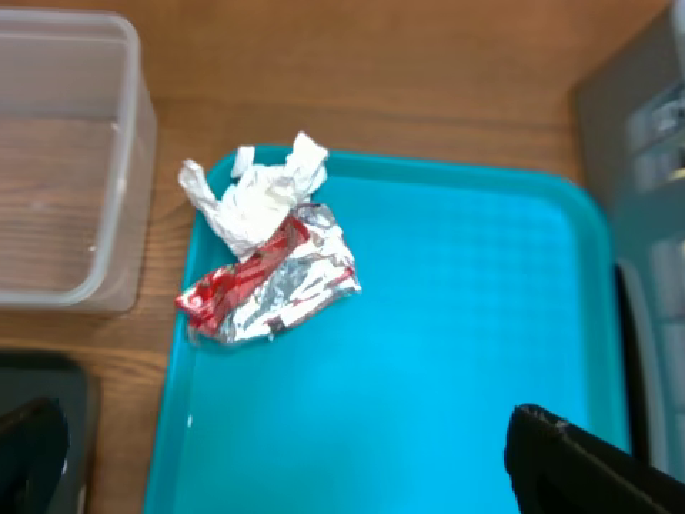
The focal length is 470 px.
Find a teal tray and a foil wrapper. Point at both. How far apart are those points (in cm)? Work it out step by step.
Teal tray: at (338, 420), depth ≈ 31.5 cm
Foil wrapper: at (263, 293), depth ≈ 29.6 cm
Gap in the image plane ≈ 10.1 cm
Depth gap = 31.5 - 29.6 = 1.9 cm
Distance = √(gap in the image plane² + depth gap²) = √(10.1² + 1.9²) = 10.3 cm
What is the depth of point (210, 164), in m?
0.372
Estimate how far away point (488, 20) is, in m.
0.416
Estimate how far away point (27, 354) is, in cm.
32.5
